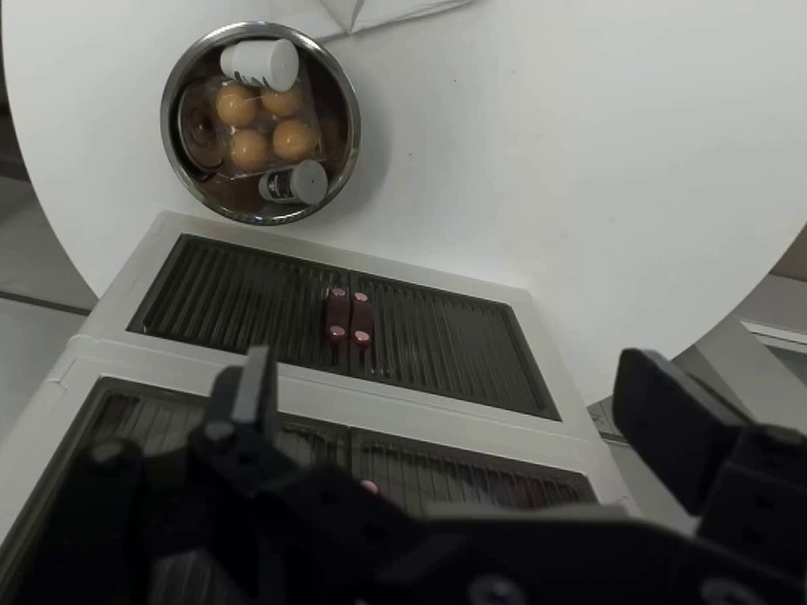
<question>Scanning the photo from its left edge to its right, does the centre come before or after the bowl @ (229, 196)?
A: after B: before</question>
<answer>A</answer>
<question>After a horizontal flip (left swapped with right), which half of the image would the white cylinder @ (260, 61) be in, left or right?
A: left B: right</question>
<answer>B</answer>
